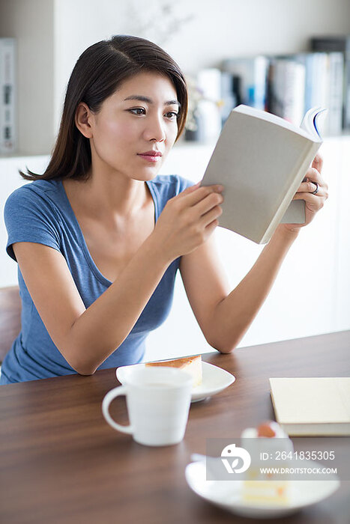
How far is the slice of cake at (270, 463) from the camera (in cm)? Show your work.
Edge pixels: (267, 421), (269, 504)
Real size ≈ 9.6 cm
Apparent size = √((269 − 267)² + (504 − 421)²) = 83 px
Focal length ≈ 1150 px
Distance = focal length × real size / apparent size = 1150 × 9.6 / 83 = 133.0 cm
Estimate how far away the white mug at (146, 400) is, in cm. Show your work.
Edge pixels: (101, 405), (190, 405)
Real size ≈ 10.9 cm
Apparent size = 190 − 101 = 89 px
Distance = focal length × real size / apparent size = 1150 × 10.9 / 89 = 140.8 cm
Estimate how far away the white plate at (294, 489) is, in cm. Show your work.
Edge pixels: (184, 472), (337, 490)
Real size ≈ 17.4 cm
Apparent size = √((337 − 184)² + (490 − 472)²) = 154 px
Distance = focal length × real size / apparent size = 1150 × 17.4 / 154 = 129.9 cm
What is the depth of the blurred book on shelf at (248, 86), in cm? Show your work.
Edge pixels: (260, 55), (259, 109)
Real size ≈ 16.6 cm
Apparent size = √((260 − 259)² + (109 − 55)²) = 54 px
Distance = focal length × real size / apparent size = 1150 × 16.6 / 54 = 353.5 cm
